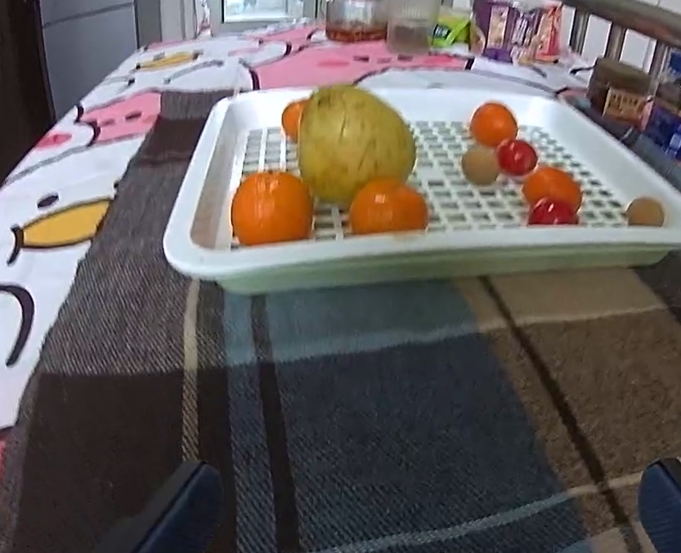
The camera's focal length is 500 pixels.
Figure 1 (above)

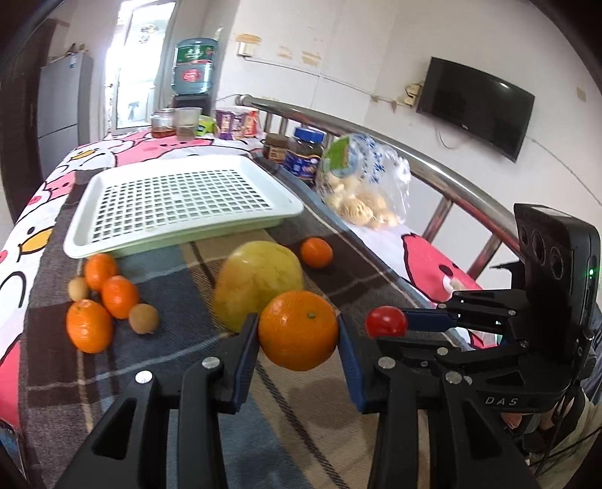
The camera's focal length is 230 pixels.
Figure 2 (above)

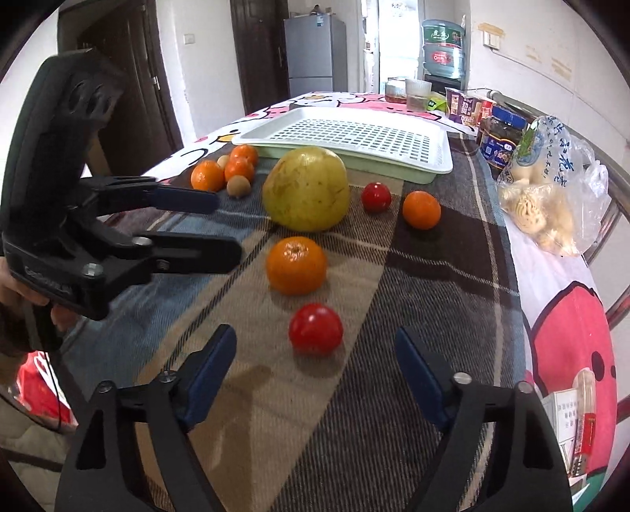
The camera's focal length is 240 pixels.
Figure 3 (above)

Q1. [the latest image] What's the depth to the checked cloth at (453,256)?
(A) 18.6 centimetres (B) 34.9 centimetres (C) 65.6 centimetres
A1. A

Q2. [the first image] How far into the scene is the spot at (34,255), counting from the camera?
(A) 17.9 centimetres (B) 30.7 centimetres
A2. B

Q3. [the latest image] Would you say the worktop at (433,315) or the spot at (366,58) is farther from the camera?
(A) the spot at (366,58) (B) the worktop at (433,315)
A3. A

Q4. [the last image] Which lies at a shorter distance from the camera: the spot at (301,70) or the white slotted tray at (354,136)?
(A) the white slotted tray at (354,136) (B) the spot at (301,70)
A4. A

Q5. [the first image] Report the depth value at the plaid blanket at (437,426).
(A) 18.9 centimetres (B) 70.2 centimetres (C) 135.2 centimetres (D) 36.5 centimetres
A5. A

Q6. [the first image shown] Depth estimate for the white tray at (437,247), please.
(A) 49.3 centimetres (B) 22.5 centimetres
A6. B

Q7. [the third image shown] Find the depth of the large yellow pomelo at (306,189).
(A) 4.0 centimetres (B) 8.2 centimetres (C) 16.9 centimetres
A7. C

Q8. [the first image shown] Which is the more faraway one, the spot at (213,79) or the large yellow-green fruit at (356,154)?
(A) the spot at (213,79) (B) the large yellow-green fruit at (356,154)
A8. A

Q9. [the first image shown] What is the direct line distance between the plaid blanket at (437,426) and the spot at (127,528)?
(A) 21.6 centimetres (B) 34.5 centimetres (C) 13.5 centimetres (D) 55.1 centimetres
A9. C

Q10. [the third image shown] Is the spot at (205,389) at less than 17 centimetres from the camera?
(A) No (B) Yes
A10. B

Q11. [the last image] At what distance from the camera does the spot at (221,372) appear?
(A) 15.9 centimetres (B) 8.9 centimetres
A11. B

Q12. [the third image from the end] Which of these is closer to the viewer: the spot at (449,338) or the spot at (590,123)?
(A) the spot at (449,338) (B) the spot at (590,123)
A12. A

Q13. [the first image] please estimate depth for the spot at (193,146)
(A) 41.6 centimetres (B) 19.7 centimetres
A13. A

